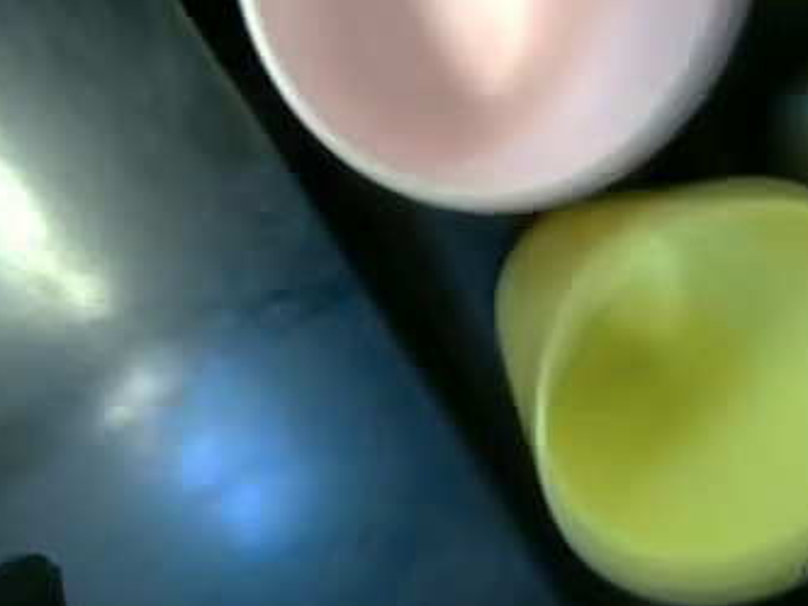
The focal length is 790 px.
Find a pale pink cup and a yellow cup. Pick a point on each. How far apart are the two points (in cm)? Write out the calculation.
Pale pink cup: at (495, 64), depth ≈ 20.1 cm
Yellow cup: at (685, 427), depth ≈ 18.2 cm
Gap in the image plane ≈ 10.0 cm
Depth gap = 20.1 - 18.2 = 1.9 cm
Total distance = √(gap in the image plane² + depth gap²) = √(10.0² + 1.9²) = 10.2 cm
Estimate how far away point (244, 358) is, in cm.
22.3
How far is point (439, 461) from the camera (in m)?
0.239
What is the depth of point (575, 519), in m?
0.153
